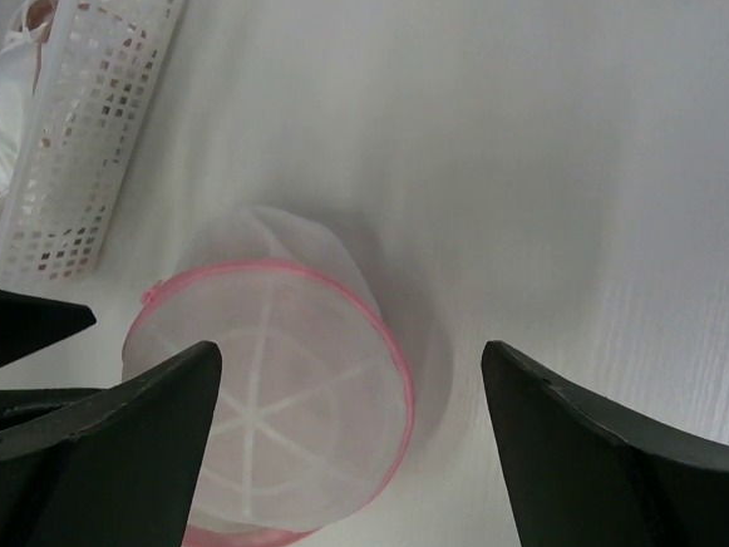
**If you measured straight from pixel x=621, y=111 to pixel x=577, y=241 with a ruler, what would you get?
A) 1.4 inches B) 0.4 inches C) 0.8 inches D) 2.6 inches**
D) 2.6 inches

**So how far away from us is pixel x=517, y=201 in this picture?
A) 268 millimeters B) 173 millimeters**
A) 268 millimeters

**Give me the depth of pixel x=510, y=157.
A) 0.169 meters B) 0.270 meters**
B) 0.270 meters

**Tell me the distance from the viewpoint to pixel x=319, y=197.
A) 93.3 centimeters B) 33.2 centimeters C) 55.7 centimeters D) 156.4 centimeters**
B) 33.2 centimeters

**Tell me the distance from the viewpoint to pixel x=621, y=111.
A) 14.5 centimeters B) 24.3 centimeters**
B) 24.3 centimeters

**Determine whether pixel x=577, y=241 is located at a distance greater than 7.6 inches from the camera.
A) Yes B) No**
A) Yes

